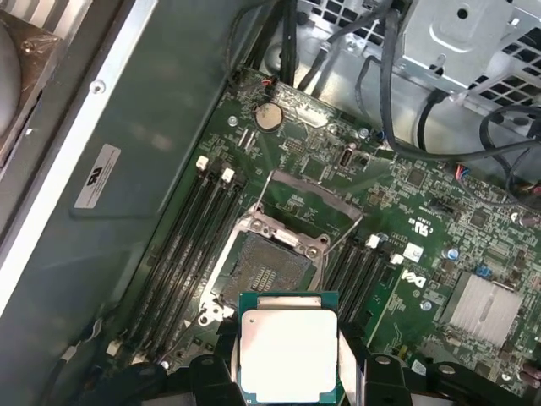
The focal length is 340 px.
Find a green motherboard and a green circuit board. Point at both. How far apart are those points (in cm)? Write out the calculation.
Green motherboard: pixel (440, 240), depth ≈ 25.8 cm
Green circuit board: pixel (399, 194), depth ≈ 25.9 cm
Gap in the image plane ≈ 4.8 cm
Depth gap = 25.9 - 25.8 = 0.1 cm
Straight-line distance = √(gap in the image plane² + depth gap²) = √(4.8² + 0.1²) = 4.8 cm
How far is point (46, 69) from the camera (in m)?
0.273
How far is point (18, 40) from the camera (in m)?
0.271
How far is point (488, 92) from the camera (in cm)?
25.9
